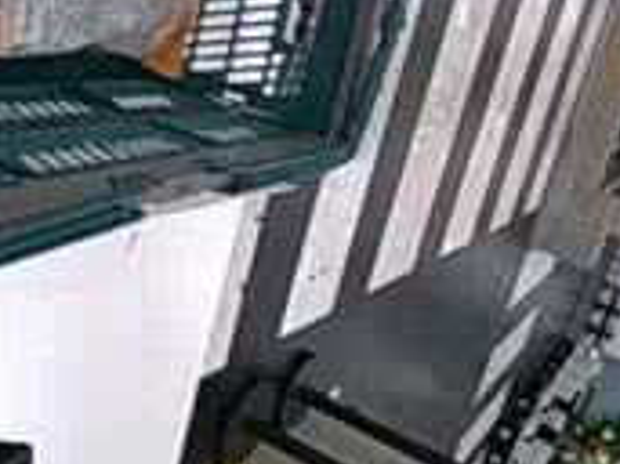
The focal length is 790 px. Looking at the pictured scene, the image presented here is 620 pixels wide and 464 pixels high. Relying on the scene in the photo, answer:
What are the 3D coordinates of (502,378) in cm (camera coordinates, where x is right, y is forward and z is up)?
(202.7, 827.5, -154.8)

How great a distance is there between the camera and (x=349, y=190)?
9.401ft

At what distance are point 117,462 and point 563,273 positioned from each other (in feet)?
31.397

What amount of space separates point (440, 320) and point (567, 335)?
9.170 meters

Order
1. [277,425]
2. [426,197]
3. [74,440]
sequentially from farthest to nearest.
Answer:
[426,197], [277,425], [74,440]

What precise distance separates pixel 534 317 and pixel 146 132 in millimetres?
8654

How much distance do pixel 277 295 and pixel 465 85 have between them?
152.0 cm

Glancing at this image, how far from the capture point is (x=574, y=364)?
12314 mm

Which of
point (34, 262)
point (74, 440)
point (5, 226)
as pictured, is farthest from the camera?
point (74, 440)

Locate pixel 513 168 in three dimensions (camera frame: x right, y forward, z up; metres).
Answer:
(1.312, 5.044, 0.412)

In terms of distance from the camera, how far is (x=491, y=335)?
6.713 metres

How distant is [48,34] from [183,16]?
10.8 cm

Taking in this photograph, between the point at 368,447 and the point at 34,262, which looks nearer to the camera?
the point at 34,262

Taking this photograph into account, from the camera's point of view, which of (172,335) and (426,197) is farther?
(426,197)

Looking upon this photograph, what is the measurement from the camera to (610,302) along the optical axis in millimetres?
14794

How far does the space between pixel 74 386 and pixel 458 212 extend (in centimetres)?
381.8

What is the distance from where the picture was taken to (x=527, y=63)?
4.367 meters

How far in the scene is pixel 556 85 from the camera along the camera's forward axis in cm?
520.8

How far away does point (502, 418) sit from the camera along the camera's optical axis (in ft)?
31.405

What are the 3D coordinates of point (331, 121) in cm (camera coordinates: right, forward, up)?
(1.3, 44.8, 6.3)

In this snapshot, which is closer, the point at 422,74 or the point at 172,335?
the point at 172,335

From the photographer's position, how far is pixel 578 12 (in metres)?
4.959

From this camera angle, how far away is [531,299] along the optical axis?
7903 mm
